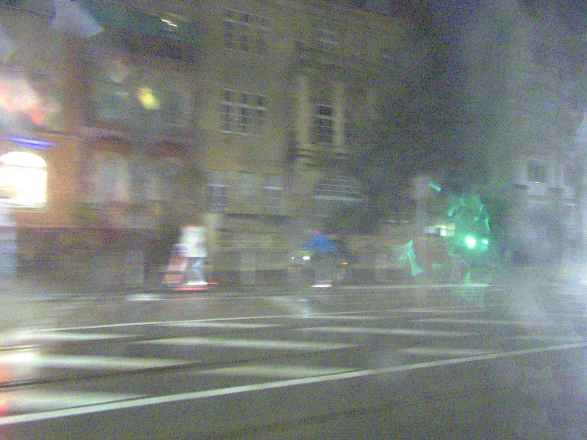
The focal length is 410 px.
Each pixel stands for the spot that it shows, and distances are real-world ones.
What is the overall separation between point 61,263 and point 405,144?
13.2 m

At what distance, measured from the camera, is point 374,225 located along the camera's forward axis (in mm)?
20604

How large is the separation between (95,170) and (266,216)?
7.78 meters

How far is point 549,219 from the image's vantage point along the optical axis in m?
28.2

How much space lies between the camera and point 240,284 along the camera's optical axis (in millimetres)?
11778

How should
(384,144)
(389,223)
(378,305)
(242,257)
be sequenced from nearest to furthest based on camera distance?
(378,305) → (242,257) → (384,144) → (389,223)

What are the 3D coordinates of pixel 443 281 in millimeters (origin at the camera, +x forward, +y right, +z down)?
(13482, 5134, 2015)

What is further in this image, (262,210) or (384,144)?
(262,210)

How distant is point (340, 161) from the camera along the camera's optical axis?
20861 mm

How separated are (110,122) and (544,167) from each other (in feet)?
92.0

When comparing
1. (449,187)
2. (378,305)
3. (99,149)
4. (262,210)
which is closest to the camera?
(378,305)

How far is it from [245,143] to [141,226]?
712cm

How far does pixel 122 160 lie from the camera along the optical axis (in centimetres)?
1952

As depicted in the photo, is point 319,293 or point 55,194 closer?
point 319,293

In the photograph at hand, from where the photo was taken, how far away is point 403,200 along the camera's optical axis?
1675cm

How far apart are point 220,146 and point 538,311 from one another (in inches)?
654

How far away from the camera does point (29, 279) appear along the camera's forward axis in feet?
38.8

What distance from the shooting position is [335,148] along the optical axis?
68.6 feet

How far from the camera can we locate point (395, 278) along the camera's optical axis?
13.4 m

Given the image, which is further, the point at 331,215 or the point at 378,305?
the point at 331,215

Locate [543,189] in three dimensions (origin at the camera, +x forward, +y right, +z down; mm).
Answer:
(28294, 18312, -2198)

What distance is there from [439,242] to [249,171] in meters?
10.1

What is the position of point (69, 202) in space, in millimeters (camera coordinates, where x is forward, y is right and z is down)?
(16575, -8526, -621)
